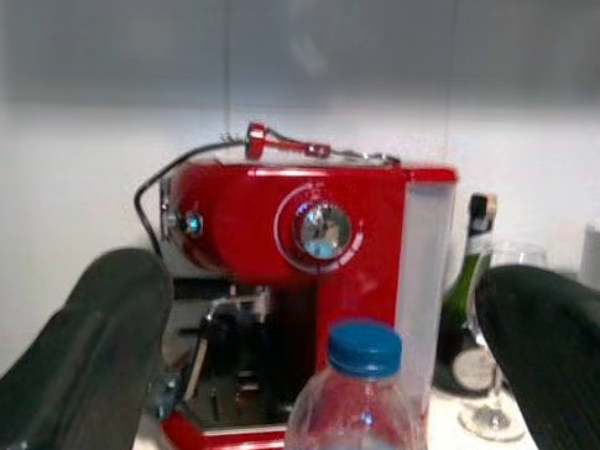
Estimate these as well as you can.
Ignore everything else; how wide is the blue cap? Report lengths in inches.
=> Around 1.1 inches
Which is closer to the camera if you compare the blue cap and the dark bottle?
=> The blue cap
Range to the red coffee machine? Report lengths in inches.
=> Around 15.2 inches
